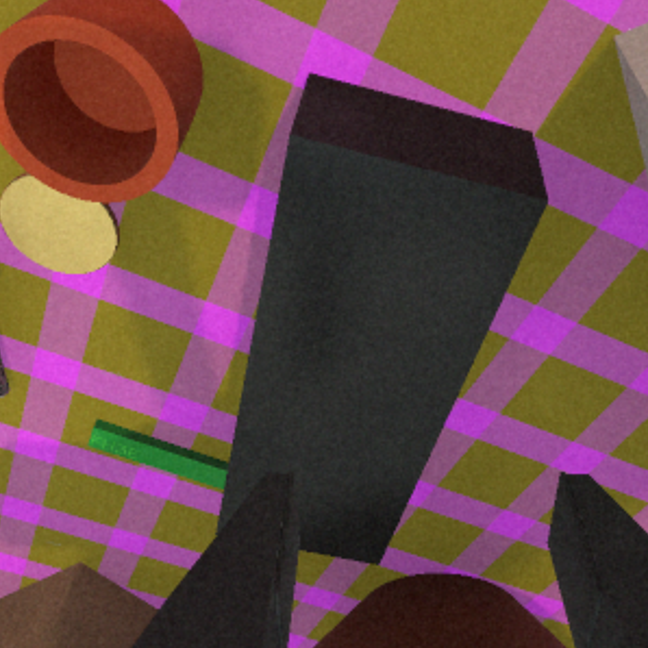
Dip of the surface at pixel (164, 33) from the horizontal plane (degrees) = 87 deg
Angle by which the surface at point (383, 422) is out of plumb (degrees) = 90 deg
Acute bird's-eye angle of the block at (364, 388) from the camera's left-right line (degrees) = 78 deg
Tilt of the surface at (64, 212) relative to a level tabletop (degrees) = 0 deg
